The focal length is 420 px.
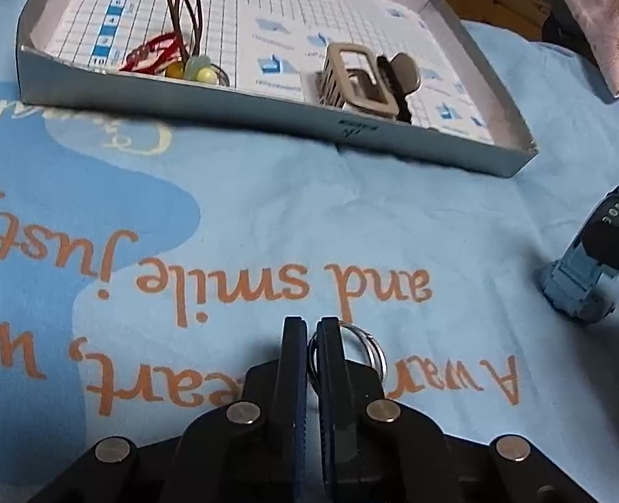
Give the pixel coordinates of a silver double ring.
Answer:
[361,350]

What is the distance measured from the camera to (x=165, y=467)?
6.9 centimetres

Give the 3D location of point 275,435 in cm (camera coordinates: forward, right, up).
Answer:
(7.7, -0.7, -3.6)

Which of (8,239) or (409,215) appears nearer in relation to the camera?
(8,239)

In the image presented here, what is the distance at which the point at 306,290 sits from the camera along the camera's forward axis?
0.16 m

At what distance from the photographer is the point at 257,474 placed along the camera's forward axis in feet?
0.23

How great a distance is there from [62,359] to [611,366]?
23.7 centimetres

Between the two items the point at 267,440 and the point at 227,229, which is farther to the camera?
the point at 227,229

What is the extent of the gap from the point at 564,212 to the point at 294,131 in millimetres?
202

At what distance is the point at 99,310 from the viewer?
0.388 feet

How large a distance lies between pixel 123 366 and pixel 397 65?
226 millimetres

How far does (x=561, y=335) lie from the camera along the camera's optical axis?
0.603 feet

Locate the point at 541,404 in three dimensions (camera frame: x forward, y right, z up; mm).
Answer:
(149, 97, -66)

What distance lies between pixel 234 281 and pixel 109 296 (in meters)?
0.05

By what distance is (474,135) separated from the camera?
316mm

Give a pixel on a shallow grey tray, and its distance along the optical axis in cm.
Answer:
[261, 114], 20.5 cm

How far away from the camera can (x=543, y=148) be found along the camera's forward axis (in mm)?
318

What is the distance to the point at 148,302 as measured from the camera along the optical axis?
0.428 feet

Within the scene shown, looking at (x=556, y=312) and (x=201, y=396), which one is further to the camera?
(x=556, y=312)
